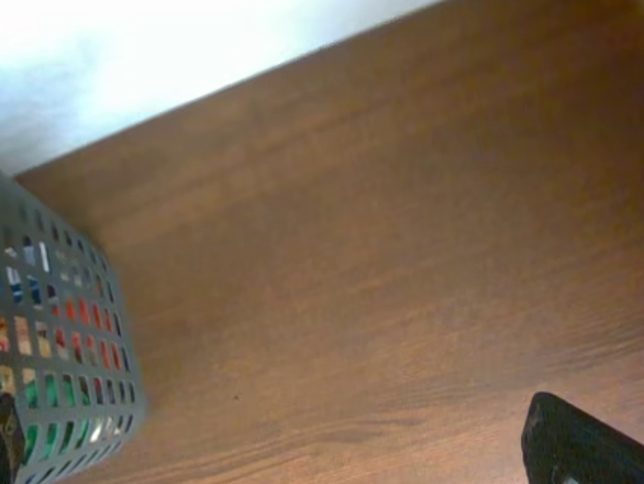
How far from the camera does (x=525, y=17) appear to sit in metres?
0.564

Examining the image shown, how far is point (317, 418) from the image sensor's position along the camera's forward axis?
470 mm

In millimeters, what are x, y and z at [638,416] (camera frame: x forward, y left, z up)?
(442, -267, -148)

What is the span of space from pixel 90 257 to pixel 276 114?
10.27 inches

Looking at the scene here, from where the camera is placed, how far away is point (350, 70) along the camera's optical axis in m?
0.573

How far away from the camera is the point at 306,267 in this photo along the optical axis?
0.513 metres

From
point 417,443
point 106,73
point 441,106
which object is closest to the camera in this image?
point 417,443

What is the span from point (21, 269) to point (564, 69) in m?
0.552

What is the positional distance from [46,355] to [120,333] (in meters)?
0.158

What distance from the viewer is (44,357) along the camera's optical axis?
31.8cm

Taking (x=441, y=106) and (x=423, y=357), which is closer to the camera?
(x=423, y=357)

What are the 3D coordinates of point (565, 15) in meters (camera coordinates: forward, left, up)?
(0.558, -0.265, 0.247)

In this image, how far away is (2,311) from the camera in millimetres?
287

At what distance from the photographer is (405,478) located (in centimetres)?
44.8

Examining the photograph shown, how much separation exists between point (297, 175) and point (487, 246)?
208mm

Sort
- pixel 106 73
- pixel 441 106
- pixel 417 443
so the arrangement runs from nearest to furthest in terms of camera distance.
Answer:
1. pixel 417 443
2. pixel 106 73
3. pixel 441 106

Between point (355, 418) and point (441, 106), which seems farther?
point (441, 106)

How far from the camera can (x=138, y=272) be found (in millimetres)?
534

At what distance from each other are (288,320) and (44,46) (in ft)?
1.157

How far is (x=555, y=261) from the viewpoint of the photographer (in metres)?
0.486

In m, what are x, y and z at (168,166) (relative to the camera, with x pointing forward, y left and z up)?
(0.566, 0.181, 0.090)

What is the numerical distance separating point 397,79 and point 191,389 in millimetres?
403

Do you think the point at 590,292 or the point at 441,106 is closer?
the point at 590,292
